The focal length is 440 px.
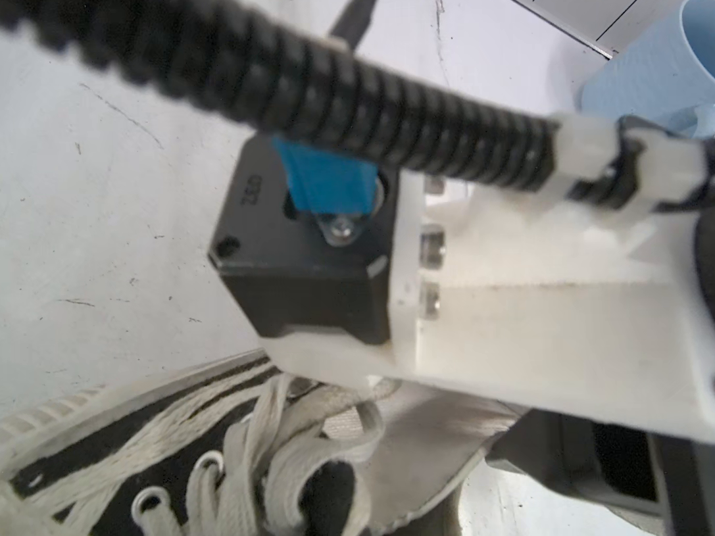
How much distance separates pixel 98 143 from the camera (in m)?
0.24

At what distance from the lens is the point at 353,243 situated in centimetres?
7.3

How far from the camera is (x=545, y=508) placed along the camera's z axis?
0.868ft

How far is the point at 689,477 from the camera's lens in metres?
0.08

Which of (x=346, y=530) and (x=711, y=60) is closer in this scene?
(x=346, y=530)

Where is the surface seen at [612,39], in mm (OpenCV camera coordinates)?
(255, -214, 476)

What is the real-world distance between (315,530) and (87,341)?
0.18 metres

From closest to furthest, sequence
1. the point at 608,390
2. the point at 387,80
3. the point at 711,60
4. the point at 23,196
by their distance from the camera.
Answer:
the point at 387,80 < the point at 608,390 < the point at 23,196 < the point at 711,60

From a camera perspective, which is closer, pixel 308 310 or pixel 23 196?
pixel 308 310

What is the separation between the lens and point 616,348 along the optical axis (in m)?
0.07

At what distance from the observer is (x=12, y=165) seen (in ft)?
0.74

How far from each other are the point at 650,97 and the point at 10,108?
0.41m

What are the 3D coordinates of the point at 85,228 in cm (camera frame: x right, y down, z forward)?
(-14.5, -1.9, 22.7)

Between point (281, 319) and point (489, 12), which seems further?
point (489, 12)

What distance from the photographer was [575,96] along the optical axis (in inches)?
15.40

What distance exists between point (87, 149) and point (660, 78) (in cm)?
37.3

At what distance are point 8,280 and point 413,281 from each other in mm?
225

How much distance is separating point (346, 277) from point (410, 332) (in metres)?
0.01

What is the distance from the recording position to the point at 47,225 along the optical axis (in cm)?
22.1

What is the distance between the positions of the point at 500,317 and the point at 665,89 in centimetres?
33.3

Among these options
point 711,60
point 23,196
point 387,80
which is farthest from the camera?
point 711,60

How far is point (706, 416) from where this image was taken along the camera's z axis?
0.215ft

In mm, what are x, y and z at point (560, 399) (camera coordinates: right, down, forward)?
(32, 20, 72)
